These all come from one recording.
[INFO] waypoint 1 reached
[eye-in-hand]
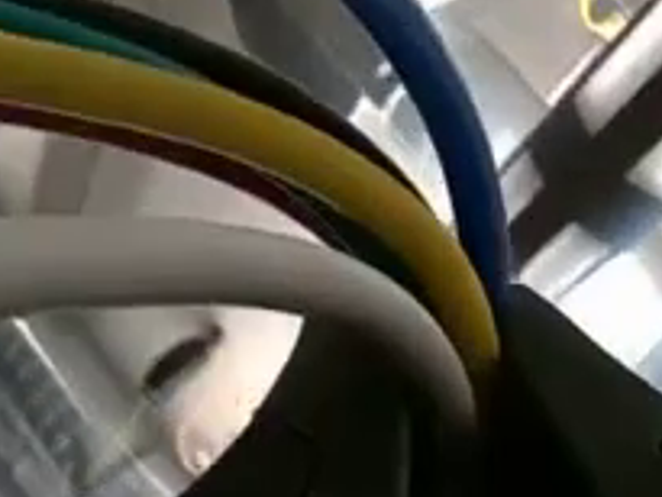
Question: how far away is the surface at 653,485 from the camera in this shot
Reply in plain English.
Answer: The surface at 653,485 sits 0.2 feet from the camera.

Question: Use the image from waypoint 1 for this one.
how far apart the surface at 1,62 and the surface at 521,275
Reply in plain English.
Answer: A string stretched from the surface at 1,62 to the surface at 521,275 would measure 4.8 feet.

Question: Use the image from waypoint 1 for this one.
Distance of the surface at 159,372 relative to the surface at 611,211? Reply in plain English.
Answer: Measured in 3D, the distance from the surface at 611,211 to the surface at 159,372 is 9.0 feet.

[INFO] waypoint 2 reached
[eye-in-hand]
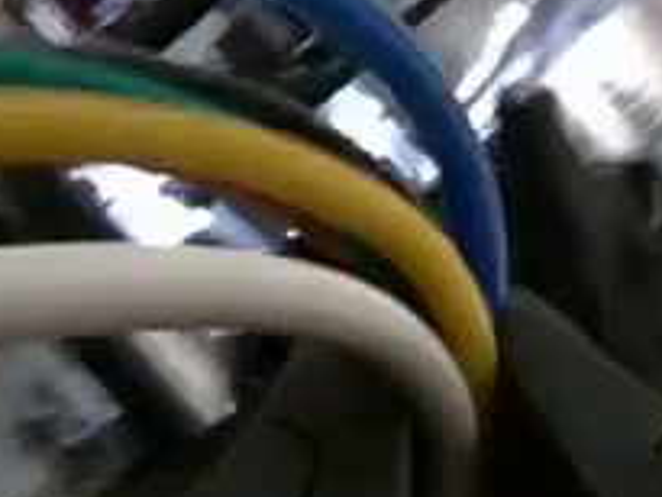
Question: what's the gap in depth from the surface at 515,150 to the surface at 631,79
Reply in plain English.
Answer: The front-to-back separation from the surface at 515,150 back to the surface at 631,79 is 12.7 feet.

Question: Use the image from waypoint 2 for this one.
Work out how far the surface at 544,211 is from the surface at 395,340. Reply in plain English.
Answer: The surface at 395,340 lies at a distance from the surface at 544,211 of about 0.5 feet.

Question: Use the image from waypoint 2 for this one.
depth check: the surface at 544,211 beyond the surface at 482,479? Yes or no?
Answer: yes

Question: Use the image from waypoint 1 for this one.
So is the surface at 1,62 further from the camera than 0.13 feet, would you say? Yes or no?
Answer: yes

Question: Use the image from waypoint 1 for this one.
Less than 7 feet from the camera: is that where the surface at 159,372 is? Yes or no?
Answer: no

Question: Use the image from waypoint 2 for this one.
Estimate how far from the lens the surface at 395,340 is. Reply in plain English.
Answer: The range from the camera to the surface at 395,340 is 0.3 feet.

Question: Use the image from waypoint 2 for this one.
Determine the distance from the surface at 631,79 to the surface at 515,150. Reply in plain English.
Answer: The real-world distance between the surface at 631,79 and the surface at 515,150 is approximately 13.5 feet.

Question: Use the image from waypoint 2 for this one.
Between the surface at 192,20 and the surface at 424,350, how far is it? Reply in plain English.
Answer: The surface at 192,20 lies at a distance from the surface at 424,350 of about 3.3 feet.

